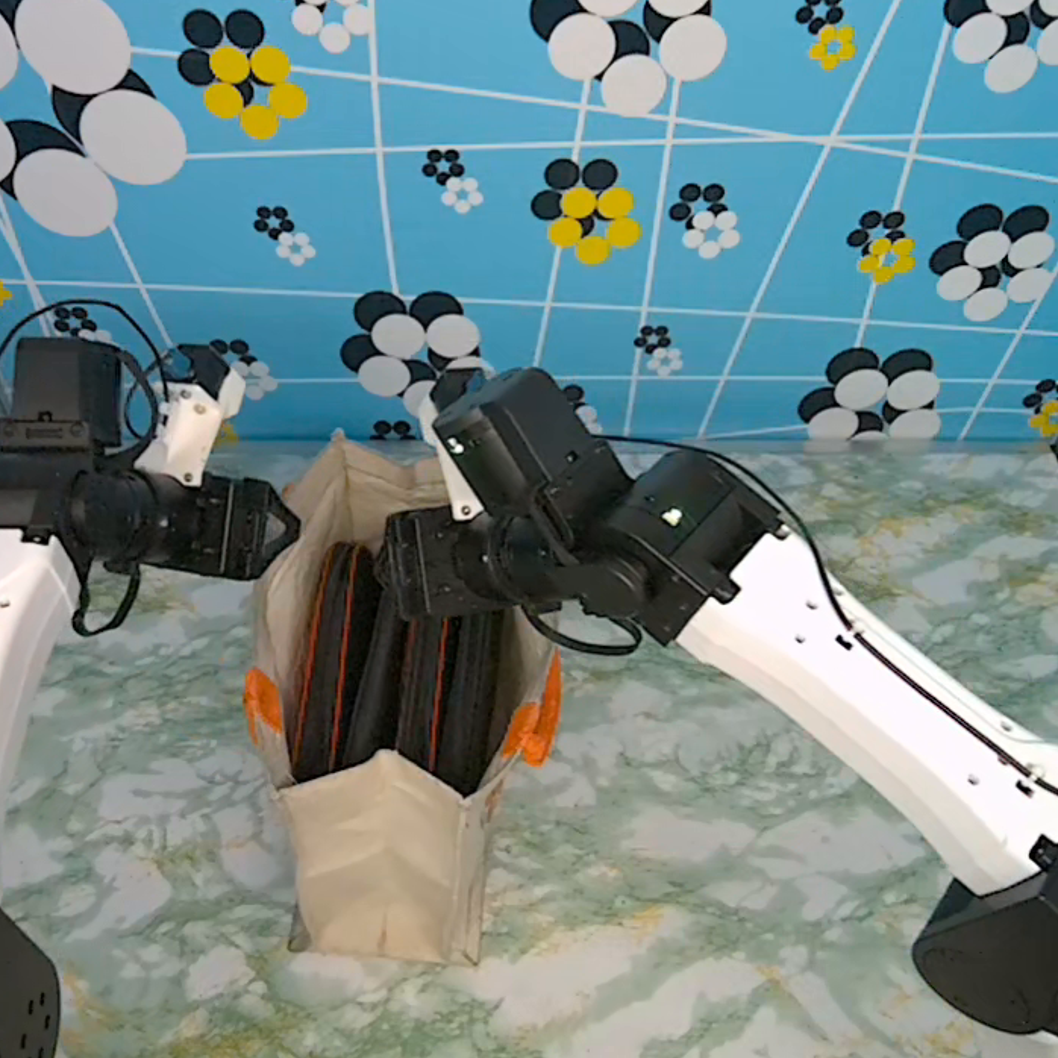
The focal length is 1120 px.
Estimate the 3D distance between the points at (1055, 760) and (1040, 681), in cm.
60.8
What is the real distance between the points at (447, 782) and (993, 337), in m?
0.802
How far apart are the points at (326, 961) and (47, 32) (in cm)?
78.3
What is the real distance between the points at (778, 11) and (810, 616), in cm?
62.7
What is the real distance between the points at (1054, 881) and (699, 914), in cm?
46.9
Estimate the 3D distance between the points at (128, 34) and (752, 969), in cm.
90.9
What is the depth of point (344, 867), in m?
0.797
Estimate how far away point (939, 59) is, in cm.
93.6
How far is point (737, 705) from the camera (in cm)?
102.7
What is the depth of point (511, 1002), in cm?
85.7
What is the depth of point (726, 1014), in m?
0.853
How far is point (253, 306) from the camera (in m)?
1.140
